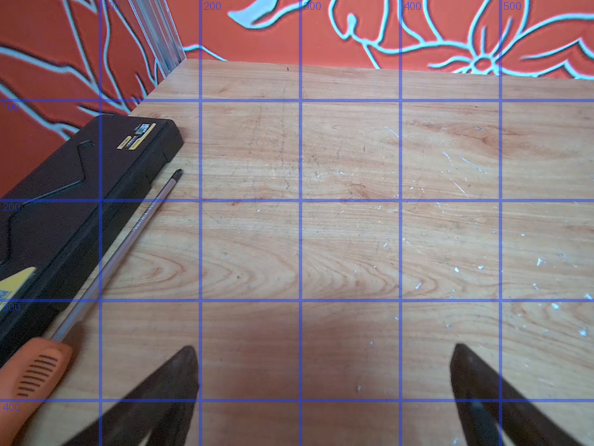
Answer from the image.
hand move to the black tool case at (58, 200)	Left 21cm, up 1cm, forward 12cm
